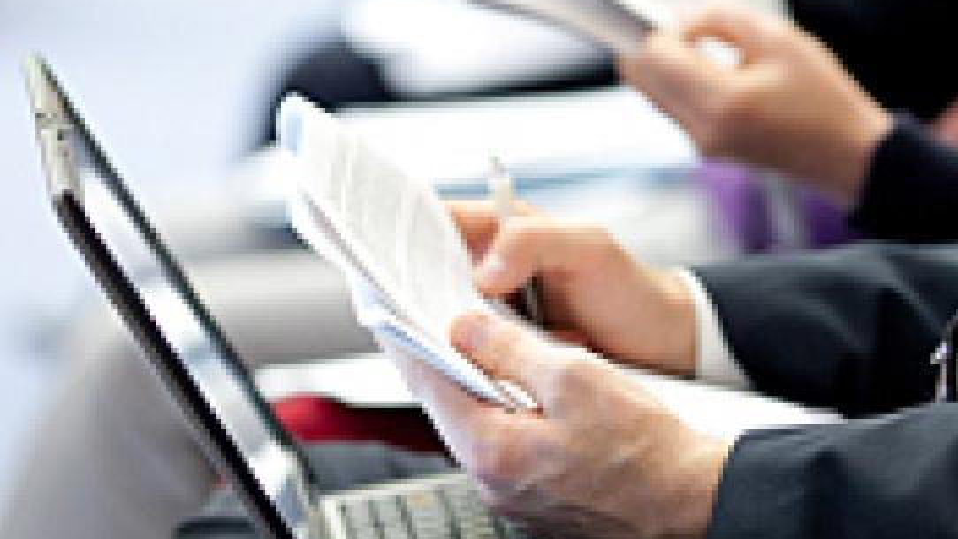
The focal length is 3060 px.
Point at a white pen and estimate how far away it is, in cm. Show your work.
Pixel: (504, 214)
Endpoints: (492, 156), (536, 324)
Size in the image = √((536 - 492)² + (324 - 156)²) = 174 px
True size ≈ 10.8 cm
Depth = focal length × true size / size in the image = 3060 × 10.8 / 174 = 189.9 cm
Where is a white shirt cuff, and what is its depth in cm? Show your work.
Pixel: (711, 340)
Endpoints: (686, 271), (727, 386)
Size in the image = √((727 - 686)² + (386 - 271)²) = 122 px
True size ≈ 7.8 cm
Depth = focal length × true size / size in the image = 3060 × 7.8 / 122 = 195.6 cm
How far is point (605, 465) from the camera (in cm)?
169.1
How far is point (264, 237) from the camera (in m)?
2.34
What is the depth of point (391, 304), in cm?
164.2
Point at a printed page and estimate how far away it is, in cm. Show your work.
Pixel: (674, 393)
Endpoints: (260, 377), (843, 419)
Size in the image = √((843 - 260)² + (419 - 377)²) = 585 px
True size ≈ 36.5 cm
Depth = focal length × true size / size in the image = 3060 × 36.5 / 585 = 190.9 cm
